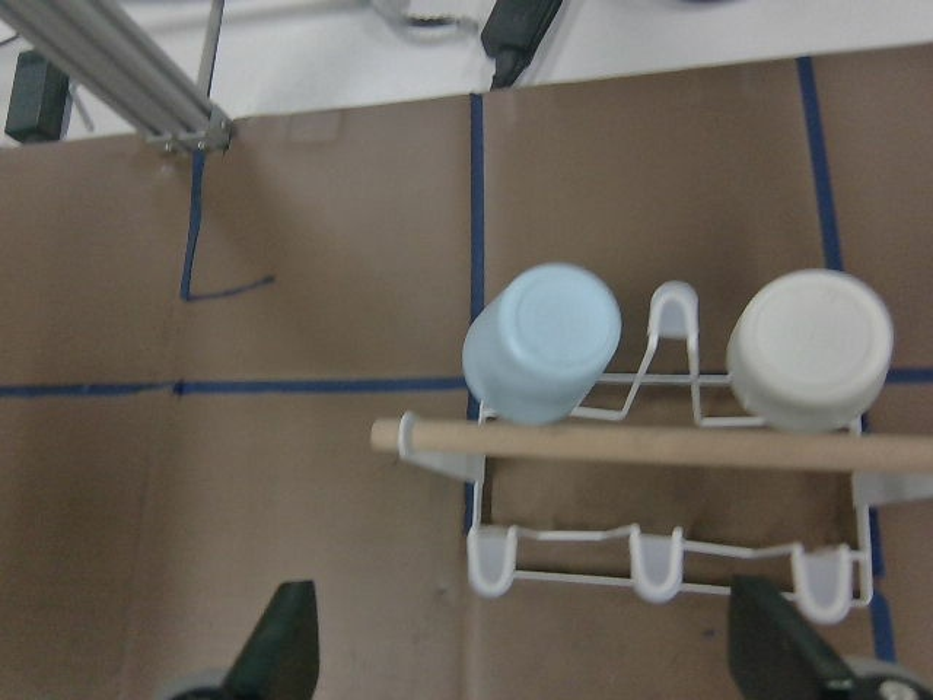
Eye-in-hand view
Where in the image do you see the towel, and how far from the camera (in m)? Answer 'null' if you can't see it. null
